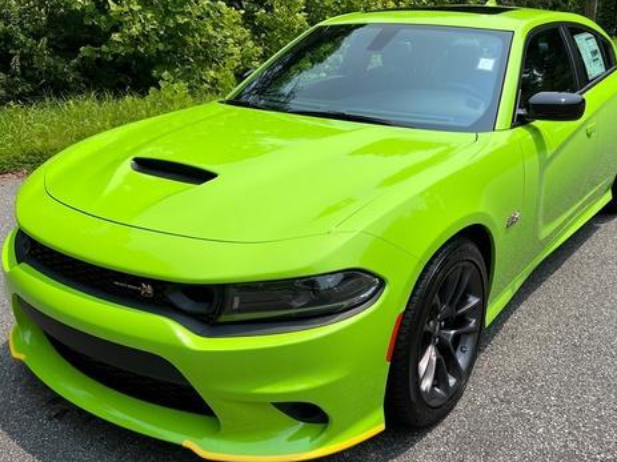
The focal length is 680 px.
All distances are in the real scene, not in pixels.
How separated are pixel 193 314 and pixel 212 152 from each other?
88cm

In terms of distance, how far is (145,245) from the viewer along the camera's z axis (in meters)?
2.20

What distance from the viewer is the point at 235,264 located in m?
2.08

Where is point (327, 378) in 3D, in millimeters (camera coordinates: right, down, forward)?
(59, 459, 2115)

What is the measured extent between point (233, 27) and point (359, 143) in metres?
6.82

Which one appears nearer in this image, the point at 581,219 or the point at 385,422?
the point at 385,422

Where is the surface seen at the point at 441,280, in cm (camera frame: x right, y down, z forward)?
(49, 18, 246)

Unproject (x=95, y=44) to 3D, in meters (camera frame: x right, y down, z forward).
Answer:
(-2.84, -2.50, 9.17)

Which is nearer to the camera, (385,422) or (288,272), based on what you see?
(288,272)

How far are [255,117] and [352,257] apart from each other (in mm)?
1402

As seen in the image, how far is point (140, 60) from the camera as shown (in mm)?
8727

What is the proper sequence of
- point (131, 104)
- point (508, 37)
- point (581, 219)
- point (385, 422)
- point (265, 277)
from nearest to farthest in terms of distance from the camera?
point (265, 277) < point (385, 422) < point (508, 37) < point (581, 219) < point (131, 104)

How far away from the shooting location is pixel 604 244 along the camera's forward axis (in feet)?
14.5

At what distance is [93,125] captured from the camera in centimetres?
661

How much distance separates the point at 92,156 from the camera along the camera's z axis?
2.99m

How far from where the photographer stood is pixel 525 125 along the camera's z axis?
3.13m

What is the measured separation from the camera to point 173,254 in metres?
2.14

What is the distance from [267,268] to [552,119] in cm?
170

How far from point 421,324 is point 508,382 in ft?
2.56

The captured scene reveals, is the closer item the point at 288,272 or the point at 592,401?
the point at 288,272

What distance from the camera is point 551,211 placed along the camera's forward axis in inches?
136

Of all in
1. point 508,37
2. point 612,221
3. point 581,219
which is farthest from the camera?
point 612,221

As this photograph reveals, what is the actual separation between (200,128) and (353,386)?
1534 millimetres
